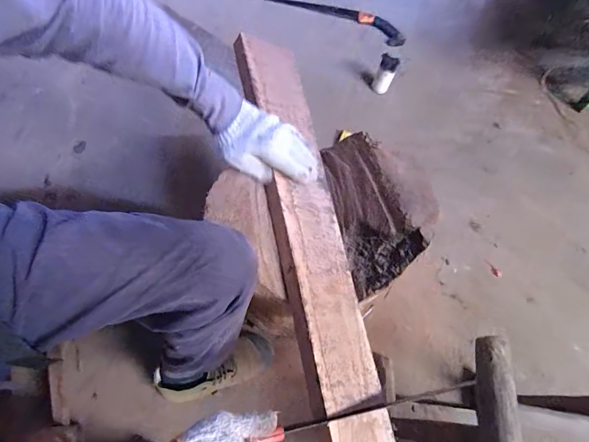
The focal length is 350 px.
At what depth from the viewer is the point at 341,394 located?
0.464 meters

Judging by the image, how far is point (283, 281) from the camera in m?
0.524

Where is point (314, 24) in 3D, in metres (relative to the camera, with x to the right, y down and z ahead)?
(0.066, -0.726, 1.388)

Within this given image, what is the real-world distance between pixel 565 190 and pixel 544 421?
0.823 meters

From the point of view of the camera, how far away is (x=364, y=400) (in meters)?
0.480

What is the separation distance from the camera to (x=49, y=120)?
0.976 meters

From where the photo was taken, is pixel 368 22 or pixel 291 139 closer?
pixel 291 139

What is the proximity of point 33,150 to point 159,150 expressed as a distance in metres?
0.352

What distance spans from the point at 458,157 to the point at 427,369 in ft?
2.162

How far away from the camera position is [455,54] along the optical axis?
1412mm

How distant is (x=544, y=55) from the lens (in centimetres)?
135.5

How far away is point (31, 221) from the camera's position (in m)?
0.387

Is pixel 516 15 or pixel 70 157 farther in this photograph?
pixel 516 15

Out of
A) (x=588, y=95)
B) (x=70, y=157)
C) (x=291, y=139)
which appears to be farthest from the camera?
(x=588, y=95)

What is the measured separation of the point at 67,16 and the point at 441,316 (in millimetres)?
906

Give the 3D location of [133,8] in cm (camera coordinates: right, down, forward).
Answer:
(-18.2, -23.5, 39.8)

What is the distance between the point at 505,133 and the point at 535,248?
0.397 m

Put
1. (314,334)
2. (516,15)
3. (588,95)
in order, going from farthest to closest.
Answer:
(516,15) > (588,95) > (314,334)

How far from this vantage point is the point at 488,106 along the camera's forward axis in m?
1.254

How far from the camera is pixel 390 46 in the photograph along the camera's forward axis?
1.304m

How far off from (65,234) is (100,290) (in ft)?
0.245

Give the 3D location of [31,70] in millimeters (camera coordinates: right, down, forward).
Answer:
(-716, -404, 926)

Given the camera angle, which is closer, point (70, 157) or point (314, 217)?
point (314, 217)
